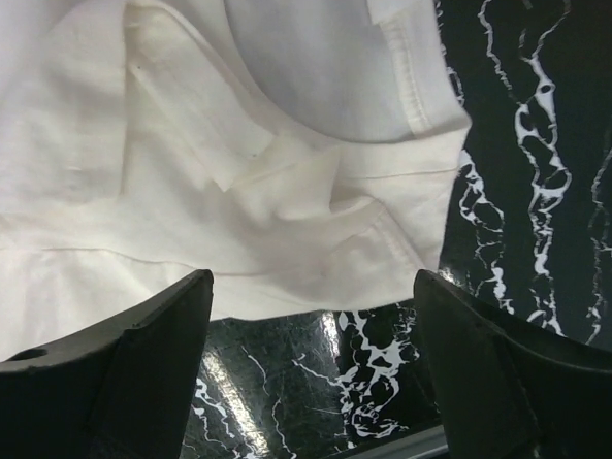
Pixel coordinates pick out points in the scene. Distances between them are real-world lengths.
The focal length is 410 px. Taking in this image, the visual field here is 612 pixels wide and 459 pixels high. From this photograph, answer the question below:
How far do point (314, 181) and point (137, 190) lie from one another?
0.293ft

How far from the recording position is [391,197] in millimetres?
235

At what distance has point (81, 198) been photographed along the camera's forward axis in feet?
0.63

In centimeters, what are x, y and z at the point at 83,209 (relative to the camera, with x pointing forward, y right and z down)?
(19.7, -10.8, -0.9)

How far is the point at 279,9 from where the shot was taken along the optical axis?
0.602 ft

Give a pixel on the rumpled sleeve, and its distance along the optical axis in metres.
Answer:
(323, 204), 0.223 metres

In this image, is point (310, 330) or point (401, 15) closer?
point (401, 15)

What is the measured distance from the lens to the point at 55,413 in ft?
0.20

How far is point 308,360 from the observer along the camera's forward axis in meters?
0.29

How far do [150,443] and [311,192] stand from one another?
0.15m

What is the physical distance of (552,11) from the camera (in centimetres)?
20.3

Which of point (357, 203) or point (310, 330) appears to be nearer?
point (357, 203)

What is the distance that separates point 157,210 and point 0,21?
0.328 ft

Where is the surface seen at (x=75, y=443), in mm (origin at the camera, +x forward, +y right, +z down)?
(68, -38, 36)

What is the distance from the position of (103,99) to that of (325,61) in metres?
0.10

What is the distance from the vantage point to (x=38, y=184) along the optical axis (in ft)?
0.58

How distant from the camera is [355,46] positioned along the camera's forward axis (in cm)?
19.6

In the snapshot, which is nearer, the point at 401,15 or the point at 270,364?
the point at 401,15
